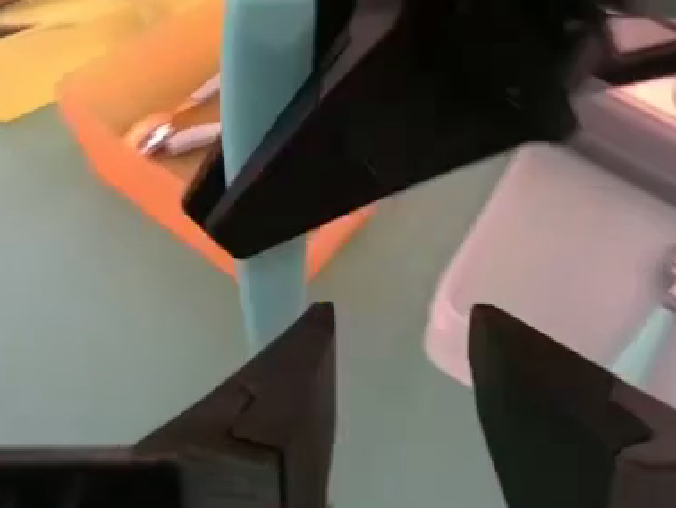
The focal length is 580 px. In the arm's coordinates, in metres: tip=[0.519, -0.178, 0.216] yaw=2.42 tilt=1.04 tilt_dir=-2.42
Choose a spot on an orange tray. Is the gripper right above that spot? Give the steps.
Orange tray: pixel (143, 77)
Going straight down, the gripper lands: below the image
Error right in the image ≈ -0.119 m
Error up in the image ≈ 0.272 m
Image right, in the arm's axes = (cos(yaw), sin(yaw)) = (cos(2.42), sin(2.42)) = (-0.751, 0.661)
Image up, in the arm's axes = (-sin(yaw), cos(yaw)) = (-0.661, -0.751)
Move = error right × image right + error up × image up = -0.119 × (-0.751, 0.661) + 0.272 × (-0.661, -0.751) = (-0.090, -0.283) m
Target = tip + move = (0.519, -0.178) + (-0.090, -0.283) = (0.429, -0.461) m
Length of the move = √((-0.090)² + (-0.283)²) = 0.297 m
Lined up (within 0.02 m)? 0.297 ≥ 0.02, so no
